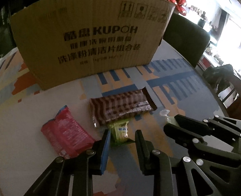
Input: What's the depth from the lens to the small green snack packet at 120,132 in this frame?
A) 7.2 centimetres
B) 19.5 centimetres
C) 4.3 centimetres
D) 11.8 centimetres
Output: D
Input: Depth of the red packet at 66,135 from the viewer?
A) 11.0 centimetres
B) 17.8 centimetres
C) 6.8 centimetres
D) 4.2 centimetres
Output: A
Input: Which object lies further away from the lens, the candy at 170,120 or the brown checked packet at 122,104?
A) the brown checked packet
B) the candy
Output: A
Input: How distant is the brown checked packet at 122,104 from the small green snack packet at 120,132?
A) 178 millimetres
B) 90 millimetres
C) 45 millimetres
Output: C
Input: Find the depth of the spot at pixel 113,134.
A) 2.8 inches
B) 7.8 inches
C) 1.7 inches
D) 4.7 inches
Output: D
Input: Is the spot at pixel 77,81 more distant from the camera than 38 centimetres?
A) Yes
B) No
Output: B
